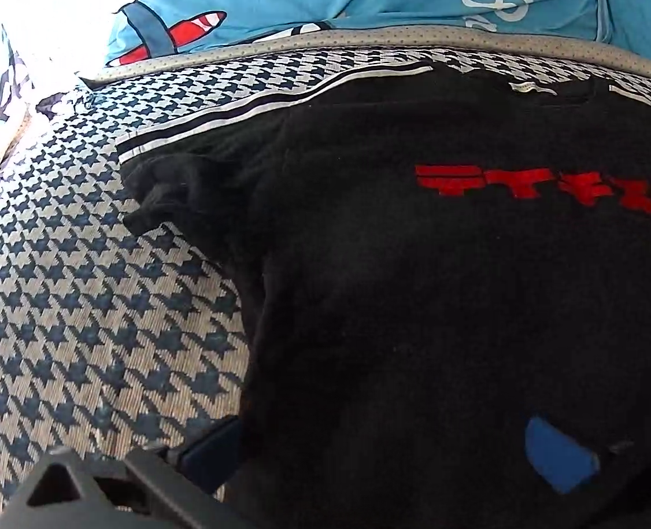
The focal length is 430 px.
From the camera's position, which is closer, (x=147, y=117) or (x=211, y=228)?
(x=211, y=228)

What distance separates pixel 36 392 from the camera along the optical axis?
17.5cm

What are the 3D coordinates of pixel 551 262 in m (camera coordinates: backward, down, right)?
(-0.201, -0.003, 0.116)

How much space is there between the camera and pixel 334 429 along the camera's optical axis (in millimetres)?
152

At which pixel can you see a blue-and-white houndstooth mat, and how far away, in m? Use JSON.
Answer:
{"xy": [65, 313], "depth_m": 0.207}

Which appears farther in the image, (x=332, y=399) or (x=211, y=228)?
(x=211, y=228)

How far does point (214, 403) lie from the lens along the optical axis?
0.171 metres

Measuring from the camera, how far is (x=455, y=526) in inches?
4.94

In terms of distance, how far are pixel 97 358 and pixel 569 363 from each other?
0.221m

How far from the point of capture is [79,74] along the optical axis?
410mm

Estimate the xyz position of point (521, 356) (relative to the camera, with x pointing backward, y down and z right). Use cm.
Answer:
(-16.8, 3.9, 8.4)

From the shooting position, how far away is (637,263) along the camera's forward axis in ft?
0.644

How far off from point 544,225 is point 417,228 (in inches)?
2.91

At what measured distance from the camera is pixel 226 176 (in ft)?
0.833

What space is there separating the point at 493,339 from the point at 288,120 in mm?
202

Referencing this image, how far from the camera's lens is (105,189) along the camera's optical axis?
10.78 inches

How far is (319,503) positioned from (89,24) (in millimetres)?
537

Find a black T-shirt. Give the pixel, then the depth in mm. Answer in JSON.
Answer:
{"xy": [464, 278], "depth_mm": 198}

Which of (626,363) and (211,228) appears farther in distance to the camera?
(211,228)
